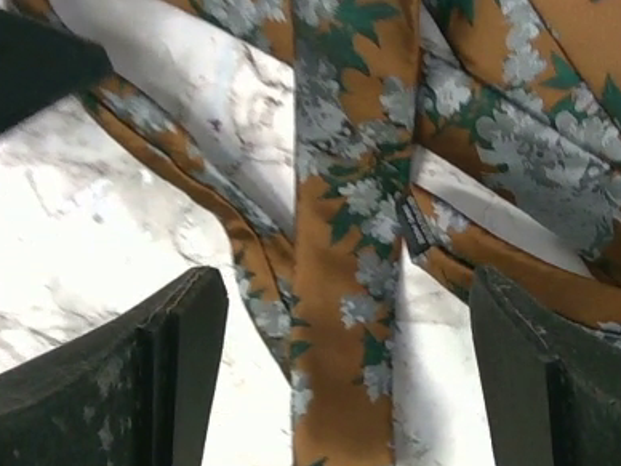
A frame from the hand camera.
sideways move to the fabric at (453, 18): right 3.5 cm
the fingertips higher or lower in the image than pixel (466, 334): higher
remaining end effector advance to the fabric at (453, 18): 10.2 cm
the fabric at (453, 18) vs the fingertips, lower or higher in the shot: higher
